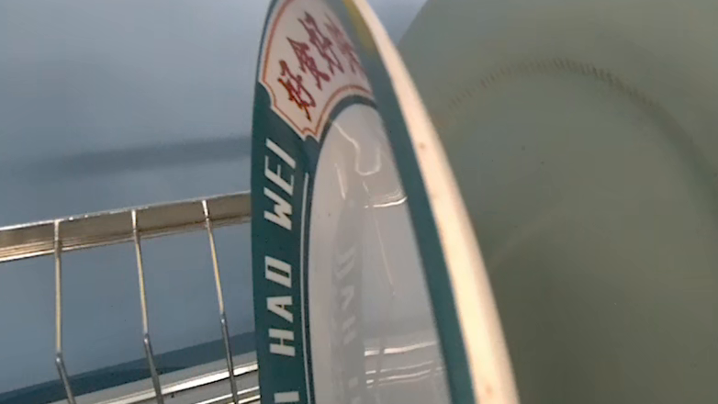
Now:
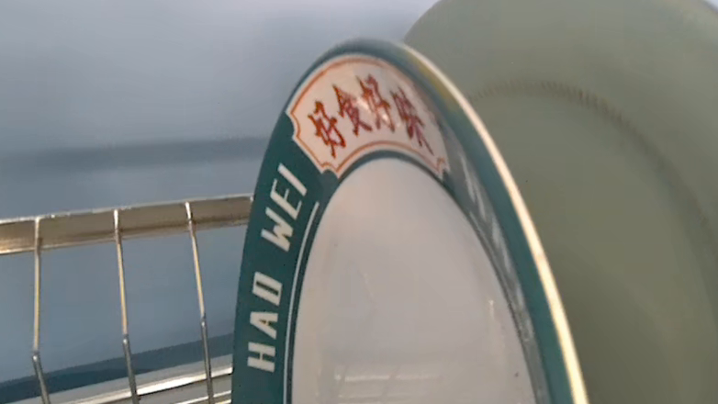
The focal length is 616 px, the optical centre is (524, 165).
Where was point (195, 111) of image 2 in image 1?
[207, 108]
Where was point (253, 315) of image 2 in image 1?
[269, 300]
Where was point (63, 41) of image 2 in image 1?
[71, 43]
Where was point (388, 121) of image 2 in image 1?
moved
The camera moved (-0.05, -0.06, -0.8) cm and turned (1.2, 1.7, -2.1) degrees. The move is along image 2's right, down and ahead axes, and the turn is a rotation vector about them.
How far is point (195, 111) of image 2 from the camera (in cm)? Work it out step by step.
Same point in image 1: (207, 108)
Lens distortion: small
Without the rotation = (207, 108) rotated by (-1.2, -1.7, 2.1) degrees = (186, 108)
Parallax in x = 186 - 195 = -9 px, too small to triangulate
Estimated depth ≈ 33.3 cm
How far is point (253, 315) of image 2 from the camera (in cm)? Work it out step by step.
Same point in image 1: (269, 300)
Lens distortion: small, but non-square pixels can throw off triangulation
Estimated depth ≈ 20.3 cm
